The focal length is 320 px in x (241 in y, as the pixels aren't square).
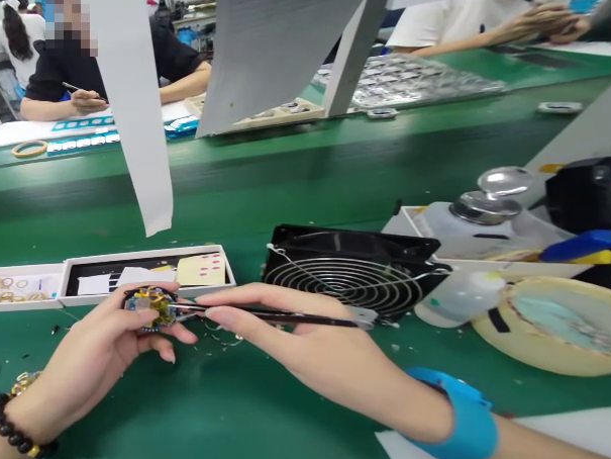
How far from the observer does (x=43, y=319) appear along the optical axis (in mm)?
282

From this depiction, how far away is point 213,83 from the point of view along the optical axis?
377mm

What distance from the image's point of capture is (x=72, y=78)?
739 mm

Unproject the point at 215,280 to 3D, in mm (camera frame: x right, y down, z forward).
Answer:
(-90, 78, 365)

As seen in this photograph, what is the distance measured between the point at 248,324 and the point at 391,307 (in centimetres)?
16.5

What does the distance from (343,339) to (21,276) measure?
376 millimetres

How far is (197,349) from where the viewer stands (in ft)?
1.03

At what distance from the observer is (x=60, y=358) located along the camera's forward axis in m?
0.18

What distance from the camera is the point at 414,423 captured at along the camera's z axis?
0.24 metres

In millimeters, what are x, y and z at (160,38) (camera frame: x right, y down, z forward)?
(-335, -673, 765)

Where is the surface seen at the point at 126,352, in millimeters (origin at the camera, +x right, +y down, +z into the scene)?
(-136, 142, 239)

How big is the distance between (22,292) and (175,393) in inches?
9.57

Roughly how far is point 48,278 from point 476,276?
1.421 ft

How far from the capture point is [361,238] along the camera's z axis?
32.9 cm

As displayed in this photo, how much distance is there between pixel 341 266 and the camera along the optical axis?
1.026 feet

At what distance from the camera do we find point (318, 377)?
0.23 metres

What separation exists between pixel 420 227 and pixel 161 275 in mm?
281

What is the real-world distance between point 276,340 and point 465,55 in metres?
1.26
